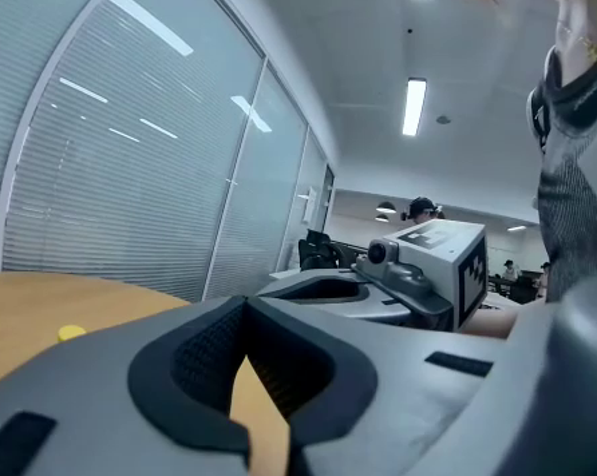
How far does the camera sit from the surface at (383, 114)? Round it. 312 cm
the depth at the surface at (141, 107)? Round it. 55 cm
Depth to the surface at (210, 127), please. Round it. 94 cm
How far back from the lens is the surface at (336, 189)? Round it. 409 cm
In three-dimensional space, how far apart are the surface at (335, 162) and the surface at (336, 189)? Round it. 60 cm
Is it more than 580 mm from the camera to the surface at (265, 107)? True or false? true
